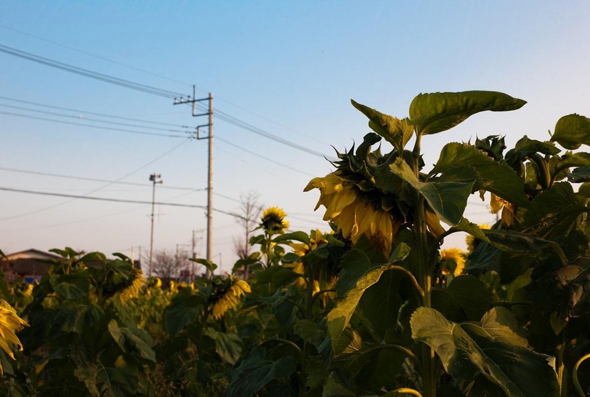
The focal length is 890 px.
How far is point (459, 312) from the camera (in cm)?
151.6
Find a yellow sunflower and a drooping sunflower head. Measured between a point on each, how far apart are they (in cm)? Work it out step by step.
Yellow sunflower: at (354, 212), depth ≈ 144.9 cm
Drooping sunflower head: at (360, 196), depth ≈ 142.9 cm
Offset across the image ≈ 2.6 cm
Depth offset = 144.9 - 142.9 = 2.0 cm
Straight-line distance = √(offset across the image² + depth offset²) = √(2.6² + 2.0²) = 3.3 cm
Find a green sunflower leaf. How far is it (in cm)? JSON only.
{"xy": [456, 108], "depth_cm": 136.1}
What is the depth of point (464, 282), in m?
1.503
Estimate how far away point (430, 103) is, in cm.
136.7
